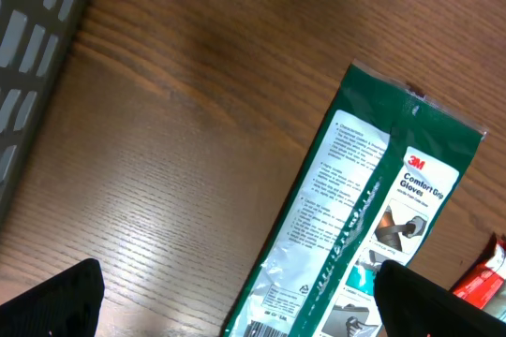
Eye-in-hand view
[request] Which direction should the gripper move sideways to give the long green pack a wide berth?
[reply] Left
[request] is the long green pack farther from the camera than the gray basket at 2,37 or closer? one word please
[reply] Farther
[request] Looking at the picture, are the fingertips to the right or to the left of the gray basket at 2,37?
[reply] Right
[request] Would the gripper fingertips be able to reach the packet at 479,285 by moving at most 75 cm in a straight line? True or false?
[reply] True
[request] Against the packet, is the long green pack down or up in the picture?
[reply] Up
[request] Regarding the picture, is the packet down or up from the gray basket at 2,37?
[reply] Down
